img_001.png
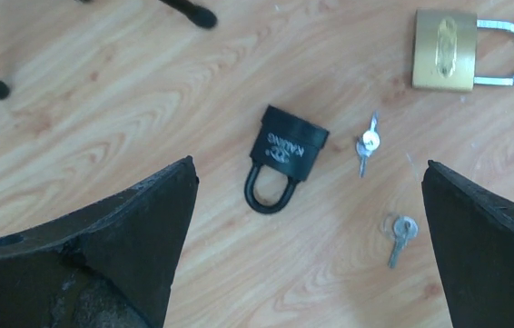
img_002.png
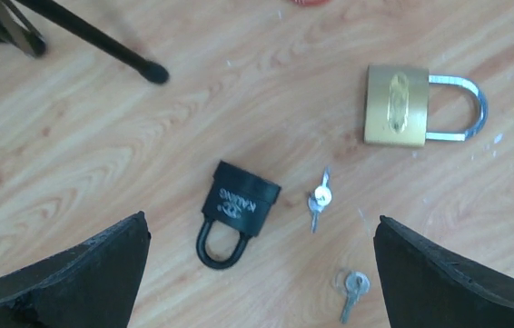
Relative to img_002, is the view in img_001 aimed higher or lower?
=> Lower
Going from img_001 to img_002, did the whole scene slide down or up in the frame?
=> Down
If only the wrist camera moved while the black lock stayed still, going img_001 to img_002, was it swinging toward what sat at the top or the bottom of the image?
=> The top
